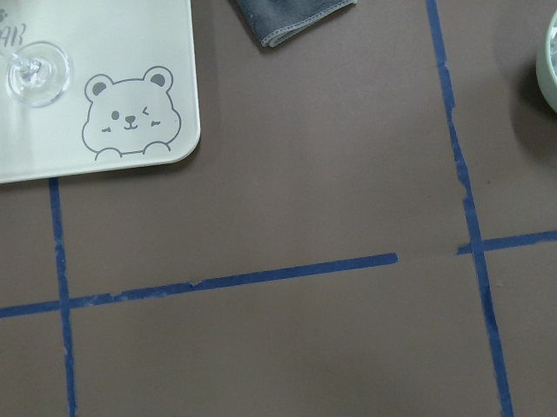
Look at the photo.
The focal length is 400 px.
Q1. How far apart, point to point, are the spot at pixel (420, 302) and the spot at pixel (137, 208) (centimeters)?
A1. 28.4

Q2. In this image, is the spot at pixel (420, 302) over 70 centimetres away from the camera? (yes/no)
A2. No

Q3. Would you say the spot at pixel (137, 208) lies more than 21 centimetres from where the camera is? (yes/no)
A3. Yes

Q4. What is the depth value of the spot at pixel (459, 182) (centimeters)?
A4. 37.5

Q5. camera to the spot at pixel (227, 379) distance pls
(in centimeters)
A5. 37.4

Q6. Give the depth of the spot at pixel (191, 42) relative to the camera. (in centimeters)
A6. 40.7

